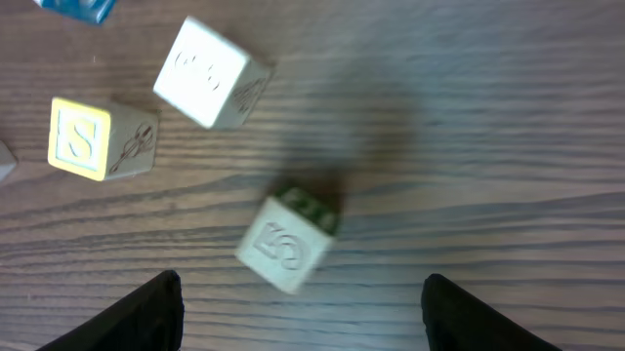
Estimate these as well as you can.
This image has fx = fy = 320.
To aim directly at the pale wooden cube at [211, 82], the end effector must shift, in its own camera frame, up.
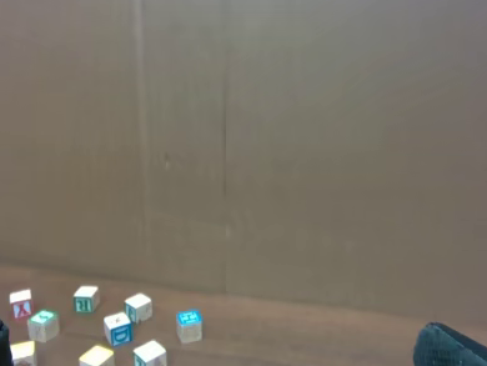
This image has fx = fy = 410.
To aim directly at the pale wooden cube at [96, 360], the end effector must shift, in its own camera frame, down.
